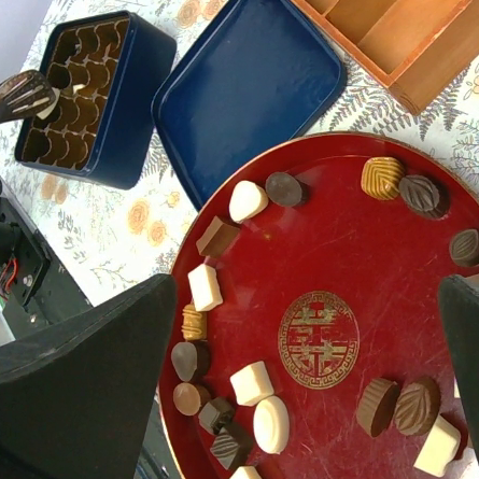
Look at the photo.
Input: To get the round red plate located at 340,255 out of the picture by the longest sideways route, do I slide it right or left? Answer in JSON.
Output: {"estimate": "left"}
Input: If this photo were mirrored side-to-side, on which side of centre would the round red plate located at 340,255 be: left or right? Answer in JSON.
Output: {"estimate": "left"}
